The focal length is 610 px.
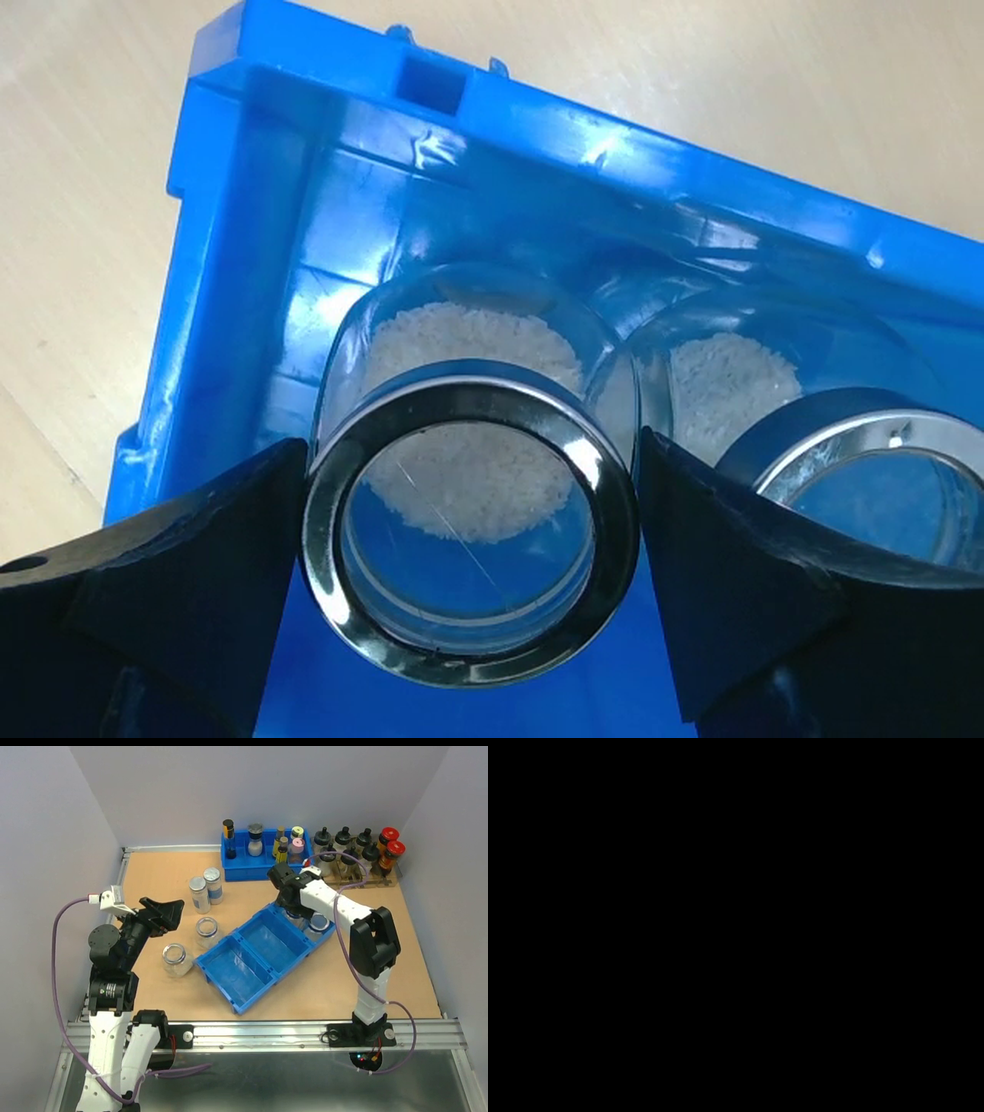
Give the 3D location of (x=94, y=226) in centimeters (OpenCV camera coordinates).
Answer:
(-14.1, -5.2, 21.2)

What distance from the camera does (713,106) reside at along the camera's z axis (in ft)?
0.69

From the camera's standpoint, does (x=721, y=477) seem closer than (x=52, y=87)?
Yes

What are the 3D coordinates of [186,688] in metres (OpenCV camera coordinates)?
(-0.048, 0.049, 0.094)

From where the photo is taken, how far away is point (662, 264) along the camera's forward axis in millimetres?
209

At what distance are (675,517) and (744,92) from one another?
0.17 m

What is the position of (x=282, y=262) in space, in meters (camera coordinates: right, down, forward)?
(-0.070, -0.037, 0.200)

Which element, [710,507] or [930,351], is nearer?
[710,507]

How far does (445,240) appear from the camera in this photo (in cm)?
20.7

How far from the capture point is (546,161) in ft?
0.35

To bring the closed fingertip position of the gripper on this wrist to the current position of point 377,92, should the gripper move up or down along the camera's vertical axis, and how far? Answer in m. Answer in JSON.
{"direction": "up", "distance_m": 0.067}

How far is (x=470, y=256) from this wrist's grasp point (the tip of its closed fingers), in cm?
8.4

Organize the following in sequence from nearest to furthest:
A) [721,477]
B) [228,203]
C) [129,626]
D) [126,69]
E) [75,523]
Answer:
1. [129,626]
2. [721,477]
3. [228,203]
4. [126,69]
5. [75,523]

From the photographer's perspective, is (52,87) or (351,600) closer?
(351,600)

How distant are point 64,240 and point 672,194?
21.2 cm

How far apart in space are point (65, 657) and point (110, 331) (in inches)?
7.20

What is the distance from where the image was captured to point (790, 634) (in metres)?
0.07

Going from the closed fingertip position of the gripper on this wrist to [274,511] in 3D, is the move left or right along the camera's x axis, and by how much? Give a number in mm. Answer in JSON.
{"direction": "left", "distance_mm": 41}

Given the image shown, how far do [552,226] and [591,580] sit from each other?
0.408ft

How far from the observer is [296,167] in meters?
0.18

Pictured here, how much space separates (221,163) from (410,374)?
82 mm

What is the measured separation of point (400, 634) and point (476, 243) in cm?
12.9

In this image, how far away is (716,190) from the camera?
0.352 feet

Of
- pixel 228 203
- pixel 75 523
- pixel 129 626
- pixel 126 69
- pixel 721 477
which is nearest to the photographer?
pixel 129 626

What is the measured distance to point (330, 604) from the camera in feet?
0.40

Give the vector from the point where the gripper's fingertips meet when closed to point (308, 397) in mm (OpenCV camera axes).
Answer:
(-62, -11, 69)

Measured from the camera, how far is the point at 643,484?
0.454ft
